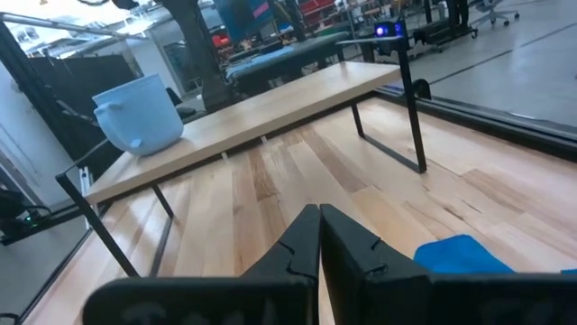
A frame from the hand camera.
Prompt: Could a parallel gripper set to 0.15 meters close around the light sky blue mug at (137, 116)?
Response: yes

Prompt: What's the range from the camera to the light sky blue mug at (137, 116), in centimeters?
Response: about 34.9 centimeters

